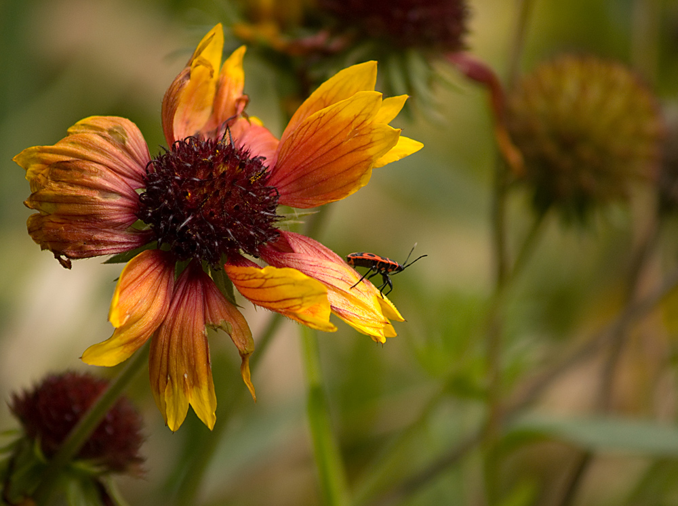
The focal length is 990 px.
Euclidean distance the flower disc florets @ (209, 200) to the red-tinged petal @ (184, 354) ... 1 inch
true distance the red and black bug @ (379, 267) to the gaillardia flower @ (214, 217) ... 1 inch
depth reading for the green sepal @ (130, 254) ... 6 inches
the red-tinged petal @ (184, 354) z distance from camera ... 5 inches
viewer distance to the red and black bug @ (379, 267) ... 6 inches
